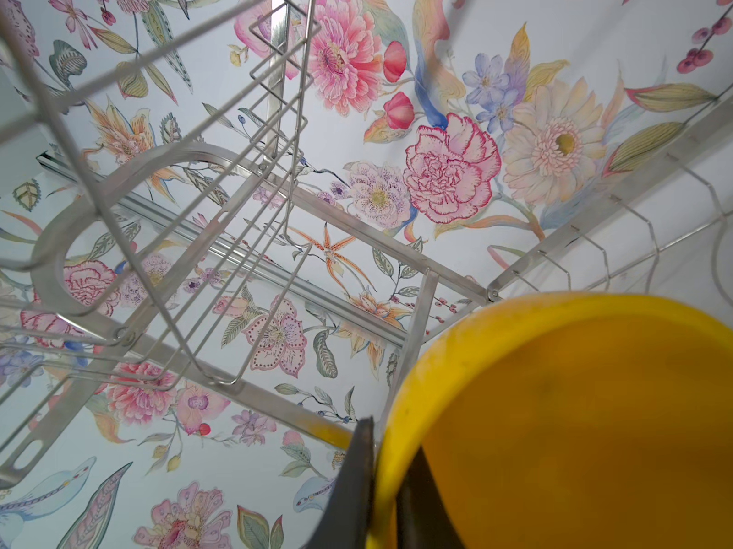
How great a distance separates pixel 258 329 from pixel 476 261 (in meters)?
0.497

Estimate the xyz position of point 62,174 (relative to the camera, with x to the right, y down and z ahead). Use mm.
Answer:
(-699, -216, 732)

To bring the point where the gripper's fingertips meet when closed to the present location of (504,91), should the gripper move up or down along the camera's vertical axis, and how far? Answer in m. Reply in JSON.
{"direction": "up", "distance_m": 0.229}

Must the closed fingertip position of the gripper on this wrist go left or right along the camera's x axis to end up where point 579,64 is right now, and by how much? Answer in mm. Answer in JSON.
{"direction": "right", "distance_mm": 197}

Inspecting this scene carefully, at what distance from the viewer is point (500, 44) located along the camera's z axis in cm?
28.4

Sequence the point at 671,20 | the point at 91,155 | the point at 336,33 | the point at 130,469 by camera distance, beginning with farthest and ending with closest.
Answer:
the point at 91,155 > the point at 130,469 > the point at 336,33 > the point at 671,20

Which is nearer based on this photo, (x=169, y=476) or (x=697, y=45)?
(x=697, y=45)

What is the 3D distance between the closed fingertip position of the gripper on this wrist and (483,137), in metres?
0.355

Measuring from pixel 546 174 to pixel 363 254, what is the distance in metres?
0.349

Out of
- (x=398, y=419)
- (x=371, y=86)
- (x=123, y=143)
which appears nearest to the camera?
(x=398, y=419)

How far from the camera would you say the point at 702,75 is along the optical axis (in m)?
0.241

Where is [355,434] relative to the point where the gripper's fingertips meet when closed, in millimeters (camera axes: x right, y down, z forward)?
(-6, -5, -11)

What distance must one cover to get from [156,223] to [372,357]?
595 millimetres

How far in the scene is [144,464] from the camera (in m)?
0.569

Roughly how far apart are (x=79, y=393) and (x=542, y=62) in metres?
0.423

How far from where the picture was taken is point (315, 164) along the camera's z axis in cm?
48.5

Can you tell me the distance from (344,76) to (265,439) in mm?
622

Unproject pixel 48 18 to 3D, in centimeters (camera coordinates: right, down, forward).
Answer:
(-46.3, -35.1, 45.3)

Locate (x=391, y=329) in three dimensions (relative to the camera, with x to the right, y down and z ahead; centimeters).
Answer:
(6.5, 12.8, 77.6)

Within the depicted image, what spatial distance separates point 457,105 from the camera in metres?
0.341

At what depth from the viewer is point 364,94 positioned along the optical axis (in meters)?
0.372

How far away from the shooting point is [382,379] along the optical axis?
2.462 ft

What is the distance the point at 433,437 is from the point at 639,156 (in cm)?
36.3

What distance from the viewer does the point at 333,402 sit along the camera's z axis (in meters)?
0.699

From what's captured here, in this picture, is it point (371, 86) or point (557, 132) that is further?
point (371, 86)

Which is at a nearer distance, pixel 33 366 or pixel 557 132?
pixel 557 132

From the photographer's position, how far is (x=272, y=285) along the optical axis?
76.8 cm
